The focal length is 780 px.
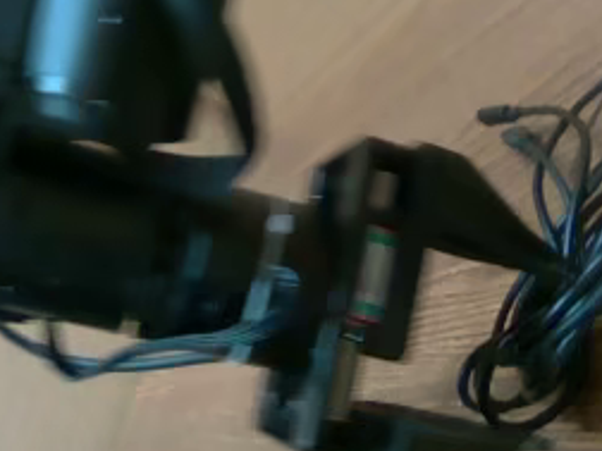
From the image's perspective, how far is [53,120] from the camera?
0.679 ft

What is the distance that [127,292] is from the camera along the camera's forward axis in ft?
0.746

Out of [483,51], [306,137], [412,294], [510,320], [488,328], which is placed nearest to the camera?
[412,294]

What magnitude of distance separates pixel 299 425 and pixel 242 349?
0.095 feet

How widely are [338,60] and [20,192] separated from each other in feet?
2.310

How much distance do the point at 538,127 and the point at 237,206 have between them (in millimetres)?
255

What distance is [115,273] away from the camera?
0.736 feet

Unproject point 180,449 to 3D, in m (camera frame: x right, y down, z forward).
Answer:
(-0.112, 0.207, 0.714)

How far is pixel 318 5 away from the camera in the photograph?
854 mm

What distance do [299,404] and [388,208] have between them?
0.067 m

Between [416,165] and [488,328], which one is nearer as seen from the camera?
[416,165]

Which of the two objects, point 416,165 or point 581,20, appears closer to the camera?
point 416,165

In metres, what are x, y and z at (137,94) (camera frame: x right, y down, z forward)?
(-0.044, -0.035, 0.206)

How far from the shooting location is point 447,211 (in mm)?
250

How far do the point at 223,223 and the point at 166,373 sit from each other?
69.0 cm

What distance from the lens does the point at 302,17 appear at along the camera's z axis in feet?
2.885

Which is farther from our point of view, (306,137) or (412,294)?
(306,137)

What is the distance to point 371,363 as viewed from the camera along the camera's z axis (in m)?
0.473

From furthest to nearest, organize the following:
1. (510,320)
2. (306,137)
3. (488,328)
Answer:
(306,137) > (488,328) > (510,320)

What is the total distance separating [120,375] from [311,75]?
1.528ft

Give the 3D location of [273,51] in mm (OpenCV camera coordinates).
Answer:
(-35, -215, 955)

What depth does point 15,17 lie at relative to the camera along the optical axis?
202mm

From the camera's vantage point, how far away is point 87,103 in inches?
7.94
